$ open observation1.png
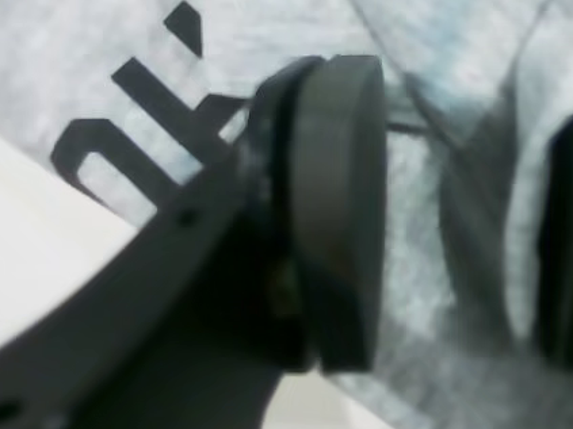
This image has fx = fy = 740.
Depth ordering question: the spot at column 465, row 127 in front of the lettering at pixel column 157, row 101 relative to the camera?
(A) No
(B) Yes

B

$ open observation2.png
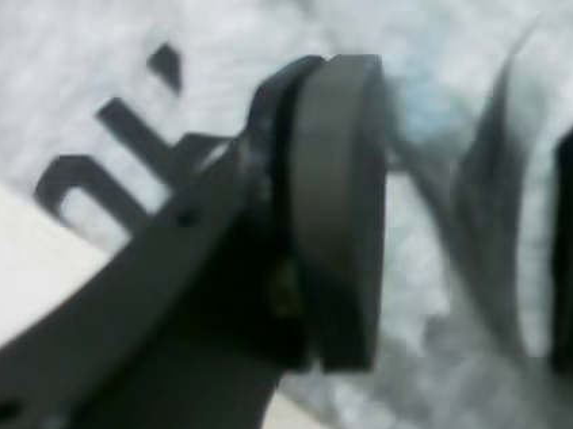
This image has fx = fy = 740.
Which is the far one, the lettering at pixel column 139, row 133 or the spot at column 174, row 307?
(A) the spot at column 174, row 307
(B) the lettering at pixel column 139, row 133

B

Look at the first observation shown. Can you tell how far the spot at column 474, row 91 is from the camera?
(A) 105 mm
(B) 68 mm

A

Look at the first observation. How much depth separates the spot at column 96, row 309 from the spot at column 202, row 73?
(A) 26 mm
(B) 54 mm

B

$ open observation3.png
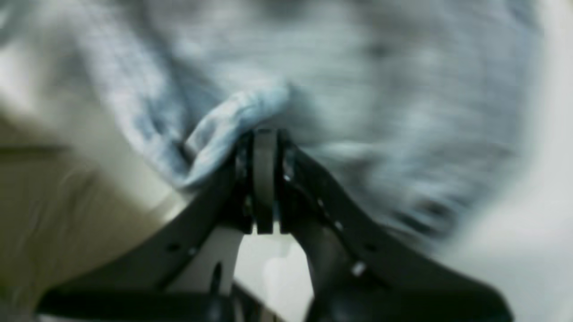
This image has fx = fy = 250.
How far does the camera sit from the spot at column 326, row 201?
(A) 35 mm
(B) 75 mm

B

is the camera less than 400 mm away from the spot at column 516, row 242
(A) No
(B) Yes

B

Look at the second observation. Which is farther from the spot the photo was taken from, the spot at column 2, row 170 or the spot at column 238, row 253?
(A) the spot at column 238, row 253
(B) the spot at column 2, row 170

B

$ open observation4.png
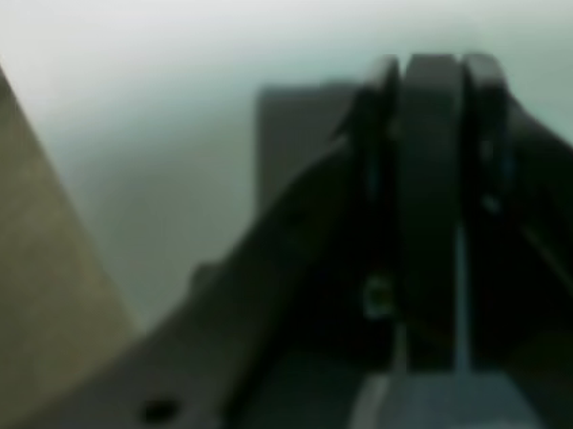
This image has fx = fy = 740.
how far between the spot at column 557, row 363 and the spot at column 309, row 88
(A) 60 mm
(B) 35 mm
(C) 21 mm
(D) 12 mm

A

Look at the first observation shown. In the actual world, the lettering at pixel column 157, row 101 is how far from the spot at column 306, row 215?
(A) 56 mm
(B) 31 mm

A

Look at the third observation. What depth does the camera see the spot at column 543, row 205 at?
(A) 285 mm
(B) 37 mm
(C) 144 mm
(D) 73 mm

C

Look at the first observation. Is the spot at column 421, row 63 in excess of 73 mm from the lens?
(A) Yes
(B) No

A

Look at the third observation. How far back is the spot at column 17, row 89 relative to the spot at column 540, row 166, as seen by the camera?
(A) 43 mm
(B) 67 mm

A

